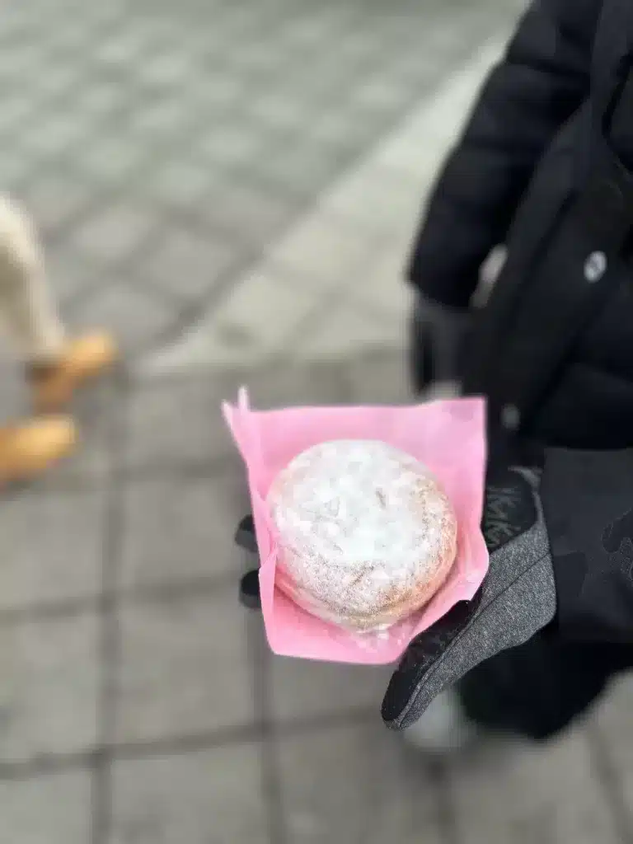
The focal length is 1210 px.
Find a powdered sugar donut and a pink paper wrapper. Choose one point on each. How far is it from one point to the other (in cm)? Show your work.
Powdered sugar donut: at (360, 532), depth ~ 56.5 cm
Pink paper wrapper: at (405, 431), depth ~ 62.8 cm
Difference in the image plane ~ 5.3 cm
Depth difference = 62.8 - 56.5 = 6.3 cm
Distance = sqrt(difference in the image plane**2 + depth difference**2) = sqrt(5.3**2 + 6.3**2) = 8.2 cm
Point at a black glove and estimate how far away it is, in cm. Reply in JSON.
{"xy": [480, 616], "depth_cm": 55.5}
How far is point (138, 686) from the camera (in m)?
0.879
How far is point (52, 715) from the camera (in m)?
0.859
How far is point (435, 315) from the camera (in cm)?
83.8
